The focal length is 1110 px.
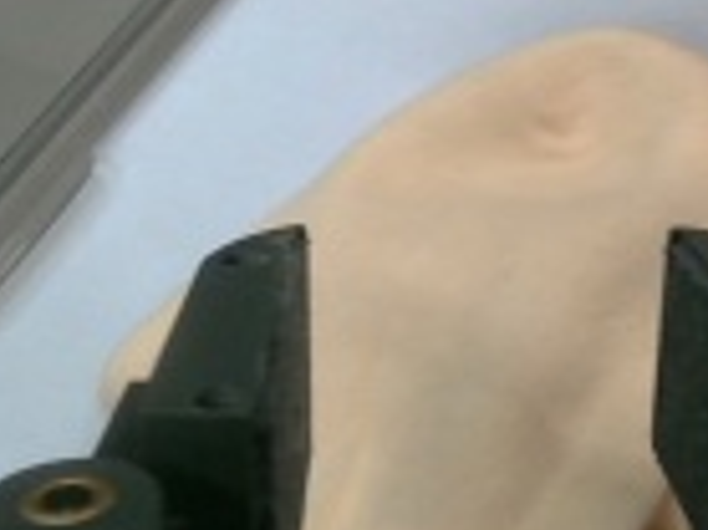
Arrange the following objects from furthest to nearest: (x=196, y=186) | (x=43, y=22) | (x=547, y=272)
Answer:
(x=43, y=22) → (x=196, y=186) → (x=547, y=272)

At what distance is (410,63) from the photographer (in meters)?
0.204

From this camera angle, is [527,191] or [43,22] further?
[43,22]

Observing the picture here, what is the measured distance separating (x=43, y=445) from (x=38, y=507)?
10.4 centimetres

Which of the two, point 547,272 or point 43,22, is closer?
point 547,272

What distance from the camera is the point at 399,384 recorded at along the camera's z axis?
5.37 inches

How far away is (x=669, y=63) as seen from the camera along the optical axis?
0.165 meters

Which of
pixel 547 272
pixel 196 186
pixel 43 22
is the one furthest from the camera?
pixel 43 22

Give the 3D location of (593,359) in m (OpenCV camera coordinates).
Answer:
(0.028, 0.011, 0.126)

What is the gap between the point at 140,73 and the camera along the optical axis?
0.737 feet

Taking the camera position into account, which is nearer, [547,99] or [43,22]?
[547,99]

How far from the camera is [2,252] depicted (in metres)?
0.200

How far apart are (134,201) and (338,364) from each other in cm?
7.2

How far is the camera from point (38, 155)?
8.40 inches

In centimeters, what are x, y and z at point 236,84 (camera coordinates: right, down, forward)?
(-2.2, -3.5, 21.5)

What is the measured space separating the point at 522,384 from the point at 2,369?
9.6 centimetres

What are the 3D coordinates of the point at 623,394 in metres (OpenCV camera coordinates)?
(0.030, 0.014, 0.120)

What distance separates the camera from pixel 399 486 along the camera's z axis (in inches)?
4.83

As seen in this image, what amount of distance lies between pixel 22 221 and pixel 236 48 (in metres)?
0.054

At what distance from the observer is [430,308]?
0.145m

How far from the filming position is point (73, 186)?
208 millimetres

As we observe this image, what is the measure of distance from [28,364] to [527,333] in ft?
0.294
